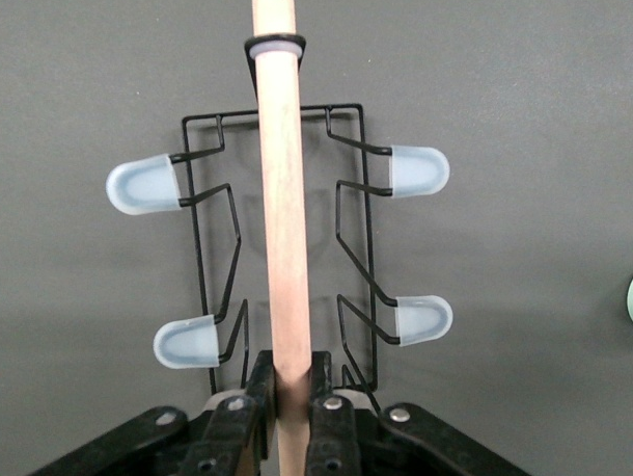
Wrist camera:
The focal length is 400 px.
**Question:** does the spot at 418,57 sit closer to the lens than the spot at 292,138 does
Answer in JSON.
**Answer:** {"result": false}

**Question:** Does the camera see the spot at 273,144 from a shorter distance than the spot at 615,405? Answer in JSON.
**Answer:** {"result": true}

**Question:** Let me know whether the spot at 468,299 is farther from the camera than 8 inches. Answer in JSON.
**Answer:** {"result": true}

